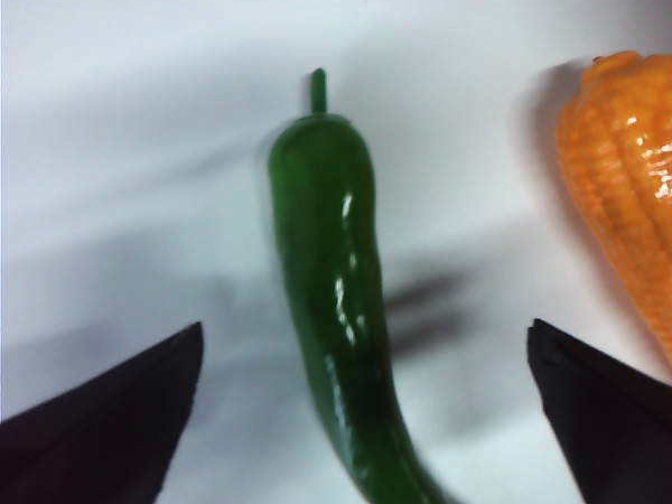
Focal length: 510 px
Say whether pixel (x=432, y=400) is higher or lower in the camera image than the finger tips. Lower.
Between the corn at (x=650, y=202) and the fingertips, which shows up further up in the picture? The corn at (x=650, y=202).
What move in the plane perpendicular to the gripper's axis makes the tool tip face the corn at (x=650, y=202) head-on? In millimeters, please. 80 to the right, 30 up
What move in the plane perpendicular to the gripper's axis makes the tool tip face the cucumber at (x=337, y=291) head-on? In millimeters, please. 8 to the left, 7 up
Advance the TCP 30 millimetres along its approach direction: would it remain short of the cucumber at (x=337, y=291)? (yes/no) No.
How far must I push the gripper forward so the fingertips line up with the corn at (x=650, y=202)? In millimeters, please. 24
